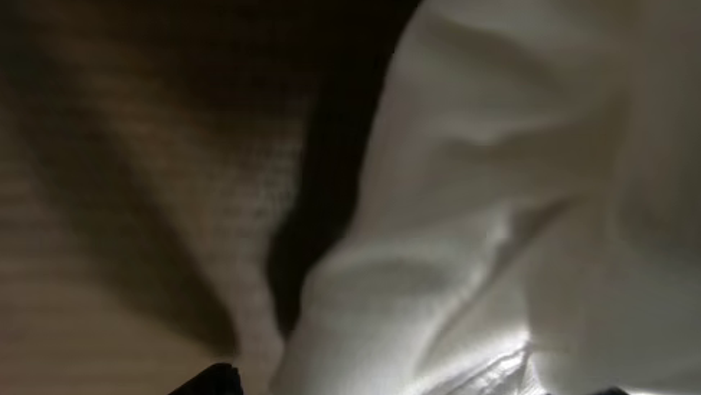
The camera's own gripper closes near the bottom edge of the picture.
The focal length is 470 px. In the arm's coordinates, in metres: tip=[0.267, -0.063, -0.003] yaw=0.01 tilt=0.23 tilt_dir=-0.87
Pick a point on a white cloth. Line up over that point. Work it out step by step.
White cloth: at (603, 234)
Where the gripper would land: (391, 373)
Offset right in the picture ≈ 0.042 m
Offset up in the picture ≈ 0.029 m
Picture right, in the arm's axes = (cos(yaw), sin(yaw)) = (cos(0.01), sin(0.01)) = (1.000, 0.010)
Picture up, in the arm's axes = (-sin(yaw), cos(yaw)) = (-0.010, 1.000)
Move = offset right · picture right + offset up · picture up = 0.042 · (1.000, 0.010) + 0.029 · (-0.010, 1.000) = (0.042, 0.029) m
New position = tip + move = (0.267, -0.063) + (0.042, 0.029) = (0.309, -0.034) m
Length of the move = √(0.042² + 0.029²) = 0.051 m
Lined up before the move (within 0.02 m)? 0.051 ≥ 0.02, so no
